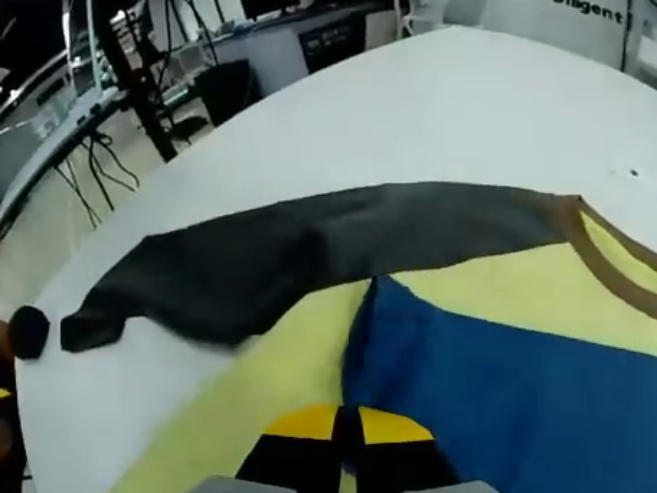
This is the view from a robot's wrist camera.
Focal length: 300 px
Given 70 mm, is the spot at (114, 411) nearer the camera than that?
Nope.

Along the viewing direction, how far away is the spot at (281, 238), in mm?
The spot at (281, 238) sits about 199 mm away.

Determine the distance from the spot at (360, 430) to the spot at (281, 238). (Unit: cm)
13.6 cm or so.

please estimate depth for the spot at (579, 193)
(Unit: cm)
Roughly 17.6 cm.

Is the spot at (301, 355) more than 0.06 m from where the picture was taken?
Yep.

